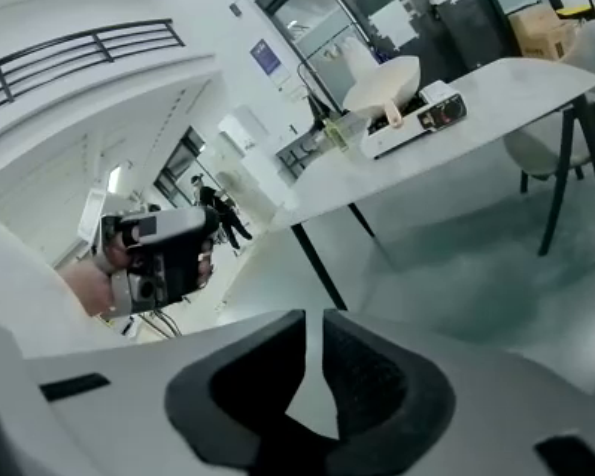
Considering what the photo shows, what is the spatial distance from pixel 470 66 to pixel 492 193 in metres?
2.139

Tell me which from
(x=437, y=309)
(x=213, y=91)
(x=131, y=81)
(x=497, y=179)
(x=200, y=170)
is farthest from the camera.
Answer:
(x=200, y=170)

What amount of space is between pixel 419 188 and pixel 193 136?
14.115 ft

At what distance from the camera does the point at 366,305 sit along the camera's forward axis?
128.5cm

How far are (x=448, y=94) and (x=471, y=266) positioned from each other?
84.6 cm

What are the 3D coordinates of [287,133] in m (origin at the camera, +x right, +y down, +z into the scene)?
(-0.175, -1.582, 3.206)

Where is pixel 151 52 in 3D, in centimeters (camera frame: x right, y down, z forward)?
(-205.8, -240.3, 217.7)

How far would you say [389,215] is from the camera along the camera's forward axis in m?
1.702

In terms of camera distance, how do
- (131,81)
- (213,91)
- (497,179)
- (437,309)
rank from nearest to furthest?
(437,309) → (497,179) → (131,81) → (213,91)

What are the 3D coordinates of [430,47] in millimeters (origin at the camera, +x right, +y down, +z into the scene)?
(1589, -2261, 1865)

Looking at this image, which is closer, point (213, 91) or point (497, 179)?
point (497, 179)

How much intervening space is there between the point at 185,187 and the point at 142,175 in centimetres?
100.3

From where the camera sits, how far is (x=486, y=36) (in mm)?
1469

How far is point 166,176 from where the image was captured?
14.658 feet

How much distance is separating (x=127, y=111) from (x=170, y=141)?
67.96 inches

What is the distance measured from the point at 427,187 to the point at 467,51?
2.044 metres

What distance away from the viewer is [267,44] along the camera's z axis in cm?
236.6

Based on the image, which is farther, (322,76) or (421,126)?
(322,76)

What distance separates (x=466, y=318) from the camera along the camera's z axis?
818 millimetres

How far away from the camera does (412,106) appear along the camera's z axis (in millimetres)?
577

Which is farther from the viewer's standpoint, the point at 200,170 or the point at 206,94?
the point at 200,170

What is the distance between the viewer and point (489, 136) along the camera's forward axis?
36.6 centimetres

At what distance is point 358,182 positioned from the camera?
0.638 metres
